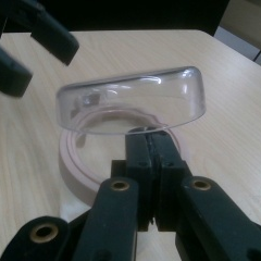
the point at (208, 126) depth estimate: 318mm
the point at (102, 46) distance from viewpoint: 440mm
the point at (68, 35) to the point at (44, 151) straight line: 118mm
